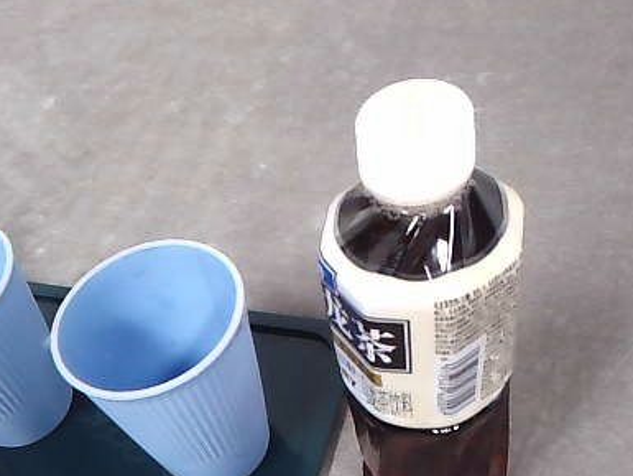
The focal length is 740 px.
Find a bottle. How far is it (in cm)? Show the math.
Position in the image: (420, 246)
Edges: (326, 299), (513, 312)
Span in pixels = √((513 - 326)² + (312 - 299)²) = 187 px
Real span ≈ 5.6 cm
Depth = focal length × real span / span in pixels = 740 × 5.6 / 187 = 22.2 cm
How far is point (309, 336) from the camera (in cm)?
41.3
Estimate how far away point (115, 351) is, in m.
0.349
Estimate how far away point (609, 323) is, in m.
0.383
